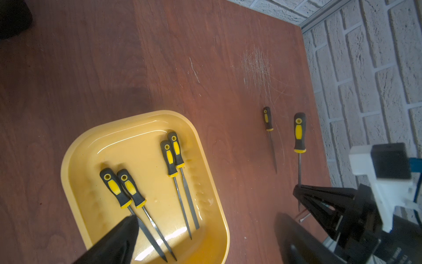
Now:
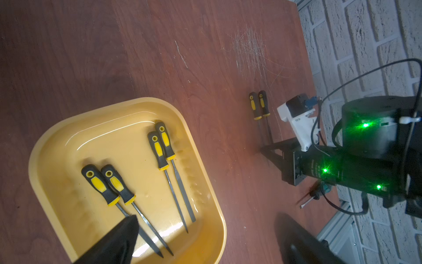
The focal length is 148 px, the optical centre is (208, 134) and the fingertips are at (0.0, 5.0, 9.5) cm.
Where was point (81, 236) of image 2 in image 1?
[97, 234]
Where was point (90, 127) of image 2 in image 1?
[110, 133]
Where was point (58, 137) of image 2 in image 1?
[85, 143]
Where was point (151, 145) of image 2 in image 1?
[163, 153]
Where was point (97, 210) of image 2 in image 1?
[110, 211]
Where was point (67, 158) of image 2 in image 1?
[88, 160]
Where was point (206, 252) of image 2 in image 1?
[209, 259]
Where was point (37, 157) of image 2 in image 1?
[69, 160]
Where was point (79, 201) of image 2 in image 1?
[96, 202]
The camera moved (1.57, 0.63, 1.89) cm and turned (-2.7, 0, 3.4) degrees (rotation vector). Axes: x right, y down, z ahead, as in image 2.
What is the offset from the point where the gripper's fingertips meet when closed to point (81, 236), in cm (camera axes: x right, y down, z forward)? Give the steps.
In image 1: (97, 234)
Lens distortion: small
With the camera's turn undone = (97, 234) rotated by (2.7, 0, -3.4) degrees = (106, 230)
Parallax in x = 106 - 81 = 25 px
Pixels from centre = 106 - 208 = -102 px
Depth = (focal length × move right - pixels from centre × move ahead) / parallax = (148 × 1.57 - (-102) × 1.89) / 25 = (232.36 - (-192.78)) / 25 = 425.14 / 25 = 17.0 cm
Right of the camera ≈ -14.7 cm
Down from the camera ≈ 10.9 cm
From the fingertips = (right, down, depth) - fingertips = (-14.7, 10.9, 17.0) - (0.0, 5.0, 9.5) = (-14.7, 5.9, 7.5) cm
Is that point where the fingertips would close? no
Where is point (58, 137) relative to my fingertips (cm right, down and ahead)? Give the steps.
In image 1: (85, 143)
Lens distortion: small
With the camera's turn undone = (85, 143) rotated by (2.7, 0, -3.4) degrees = (86, 143)
Parallax in x = 86 - 58 = 28 px
Pixels from centre = 86 - 208 = -122 px
Depth = (focal length × move right - pixels from centre × move ahead) / parallax = (148 × 1.57 - (-122) × 1.89) / 28 = (232.36 - (-230.58)) / 28 = 462.94 / 28 = 16.5 cm
Right of the camera ≈ -16.8 cm
Down from the camera ≈ 0.2 cm
From the fingertips = (right, down, depth) - fingertips = (-16.8, 0.2, 16.5) - (0.0, 5.0, 9.5) = (-16.8, -4.8, 7.0) cm
Is that point where the fingertips would close? no
